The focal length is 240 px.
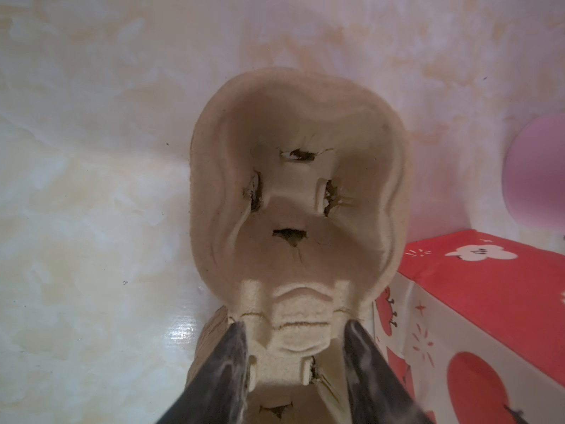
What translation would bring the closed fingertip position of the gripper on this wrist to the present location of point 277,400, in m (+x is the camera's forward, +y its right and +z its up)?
(0.072, -0.007, -0.074)

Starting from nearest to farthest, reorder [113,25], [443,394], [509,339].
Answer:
[509,339] < [443,394] < [113,25]

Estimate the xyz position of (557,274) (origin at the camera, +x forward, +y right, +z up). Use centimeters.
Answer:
(11.8, 14.3, -3.0)

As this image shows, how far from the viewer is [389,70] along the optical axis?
7.12 inches

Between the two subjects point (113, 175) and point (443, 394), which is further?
point (113, 175)

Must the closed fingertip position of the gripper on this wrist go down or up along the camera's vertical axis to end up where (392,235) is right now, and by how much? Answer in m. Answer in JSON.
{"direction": "up", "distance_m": 0.036}

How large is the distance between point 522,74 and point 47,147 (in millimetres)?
381

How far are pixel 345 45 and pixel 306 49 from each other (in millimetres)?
31

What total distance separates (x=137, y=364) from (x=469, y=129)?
0.326 m

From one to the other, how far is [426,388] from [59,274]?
236 mm

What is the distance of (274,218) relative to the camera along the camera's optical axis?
6.11 inches

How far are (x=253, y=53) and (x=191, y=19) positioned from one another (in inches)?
1.67

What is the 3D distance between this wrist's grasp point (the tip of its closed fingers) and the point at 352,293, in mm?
40

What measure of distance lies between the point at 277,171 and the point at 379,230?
70 millimetres

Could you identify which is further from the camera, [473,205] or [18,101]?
[473,205]

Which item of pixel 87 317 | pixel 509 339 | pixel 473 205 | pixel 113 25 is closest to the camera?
pixel 509 339

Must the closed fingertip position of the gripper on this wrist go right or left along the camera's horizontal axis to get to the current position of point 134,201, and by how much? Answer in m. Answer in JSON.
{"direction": "left", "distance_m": 0.102}

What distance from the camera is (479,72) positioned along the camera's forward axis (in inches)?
7.74

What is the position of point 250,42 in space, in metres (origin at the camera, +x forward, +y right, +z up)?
(0.159, -0.022, 0.109)

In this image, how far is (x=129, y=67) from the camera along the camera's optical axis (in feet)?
0.489

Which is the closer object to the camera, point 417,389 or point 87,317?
point 417,389

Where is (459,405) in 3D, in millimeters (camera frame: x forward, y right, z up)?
(114, 86, -87)

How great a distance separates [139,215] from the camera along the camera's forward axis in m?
0.165

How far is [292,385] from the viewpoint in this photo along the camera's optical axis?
0.169 metres

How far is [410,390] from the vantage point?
152 mm

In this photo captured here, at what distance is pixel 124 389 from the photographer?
0.183 meters

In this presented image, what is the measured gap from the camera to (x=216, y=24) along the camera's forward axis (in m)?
0.154
